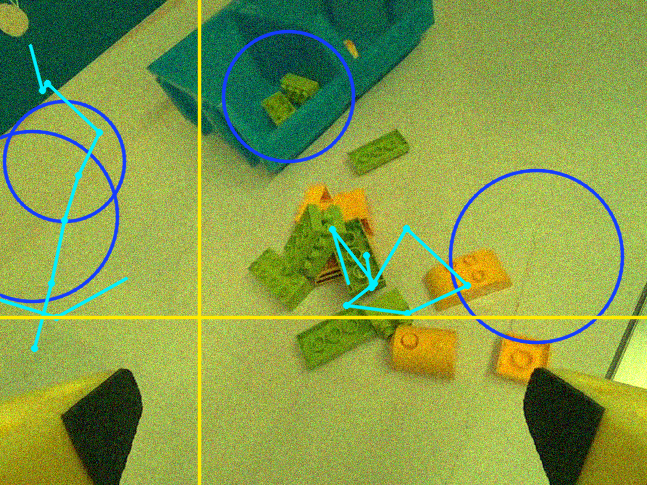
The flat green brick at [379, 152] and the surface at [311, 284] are 7 in apart.
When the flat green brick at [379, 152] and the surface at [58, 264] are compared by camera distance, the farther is the surface at [58, 264].
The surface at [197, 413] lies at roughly 14 in from the camera.
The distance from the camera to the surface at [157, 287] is 18 in.
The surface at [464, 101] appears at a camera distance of 18 in.
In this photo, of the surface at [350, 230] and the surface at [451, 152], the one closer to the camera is the surface at [350, 230].
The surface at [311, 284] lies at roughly 15 in from the camera.
